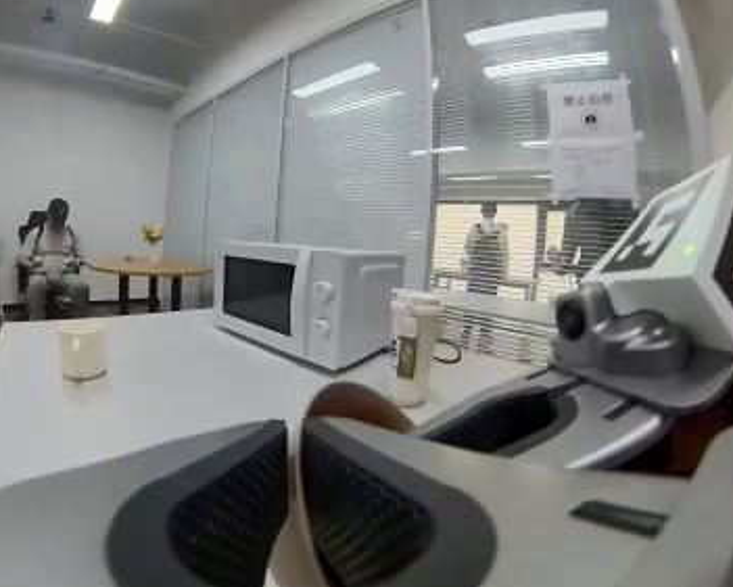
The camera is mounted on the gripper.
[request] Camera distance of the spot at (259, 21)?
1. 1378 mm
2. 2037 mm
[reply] 2.
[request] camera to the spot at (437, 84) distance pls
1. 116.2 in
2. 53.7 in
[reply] 2.
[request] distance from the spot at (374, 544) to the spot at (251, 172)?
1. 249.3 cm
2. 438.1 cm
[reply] 1.
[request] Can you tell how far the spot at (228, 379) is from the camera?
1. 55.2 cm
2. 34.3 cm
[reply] 1.
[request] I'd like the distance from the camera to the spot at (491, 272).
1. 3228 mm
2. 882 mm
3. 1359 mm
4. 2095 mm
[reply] 3.
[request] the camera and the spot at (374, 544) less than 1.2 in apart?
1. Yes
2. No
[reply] 2.
